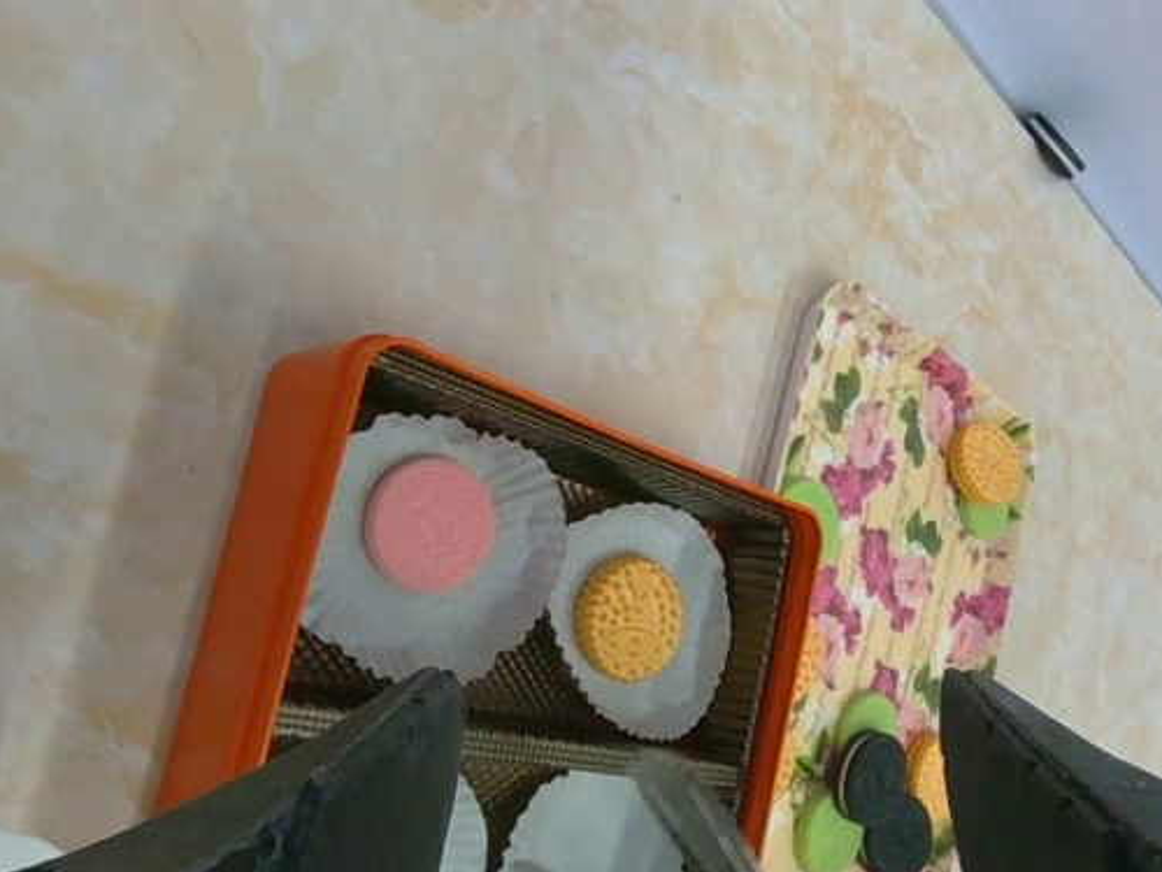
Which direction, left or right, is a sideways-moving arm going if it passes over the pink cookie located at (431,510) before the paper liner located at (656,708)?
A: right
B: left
A
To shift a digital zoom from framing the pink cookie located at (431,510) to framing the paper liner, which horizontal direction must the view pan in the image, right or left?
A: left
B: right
B
